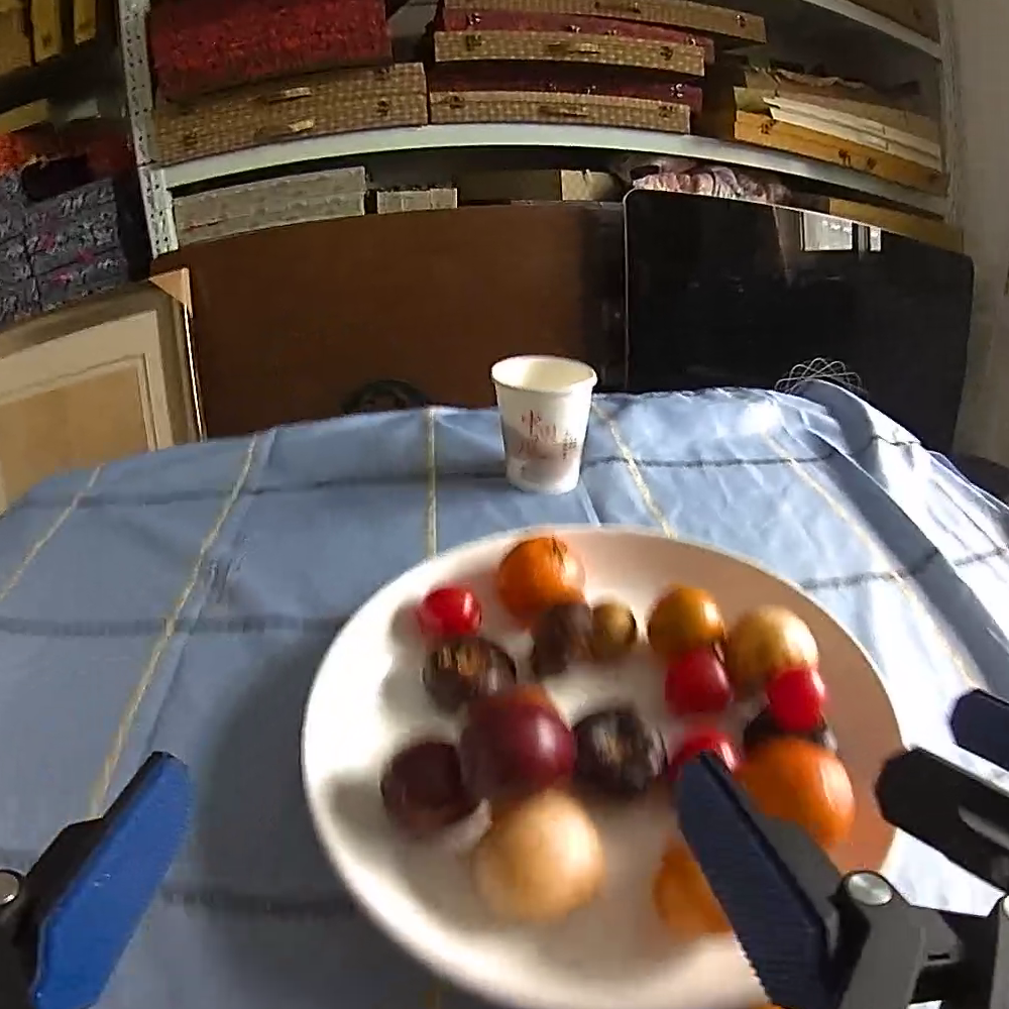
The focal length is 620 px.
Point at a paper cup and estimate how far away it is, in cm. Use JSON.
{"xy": [545, 391], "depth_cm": 38.6}
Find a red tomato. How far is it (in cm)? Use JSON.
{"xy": [696, 679], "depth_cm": 24.9}
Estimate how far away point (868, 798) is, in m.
0.20
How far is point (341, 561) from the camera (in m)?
0.39
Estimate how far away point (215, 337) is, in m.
1.13
